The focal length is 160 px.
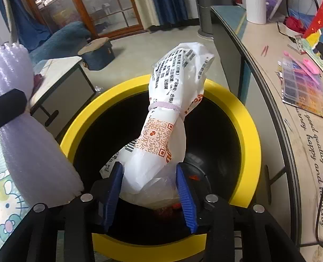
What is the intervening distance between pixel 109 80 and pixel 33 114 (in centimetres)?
77.3

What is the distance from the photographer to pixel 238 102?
0.629ft

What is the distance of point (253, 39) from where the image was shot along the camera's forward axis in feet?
1.44

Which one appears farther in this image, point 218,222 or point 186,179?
point 186,179

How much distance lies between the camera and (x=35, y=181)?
0.264 feet

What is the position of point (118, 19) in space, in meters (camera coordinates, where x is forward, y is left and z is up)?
(1.831, 0.568, 1.568)

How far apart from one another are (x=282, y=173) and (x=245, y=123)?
195mm

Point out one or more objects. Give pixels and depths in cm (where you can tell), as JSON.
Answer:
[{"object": "bin", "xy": [243, 117], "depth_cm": 18.0}, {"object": "netting roll", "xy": [26, 125], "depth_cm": 8.0}, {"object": "white ribbed vase", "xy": [255, 3]}, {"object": "long table", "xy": [296, 144]}, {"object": "bundled white plastic bag", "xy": [172, 112], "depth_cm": 12.5}]

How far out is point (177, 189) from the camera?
4.44 inches

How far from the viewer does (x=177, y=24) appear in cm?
162.9

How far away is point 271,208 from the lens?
28.9cm

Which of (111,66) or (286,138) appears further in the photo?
(111,66)

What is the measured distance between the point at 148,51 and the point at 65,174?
1.54 meters

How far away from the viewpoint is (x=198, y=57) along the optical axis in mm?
135

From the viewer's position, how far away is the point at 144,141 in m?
0.11

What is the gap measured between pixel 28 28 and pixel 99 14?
1.16 m

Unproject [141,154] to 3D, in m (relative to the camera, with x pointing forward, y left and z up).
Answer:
(0.108, 0.013, -0.016)
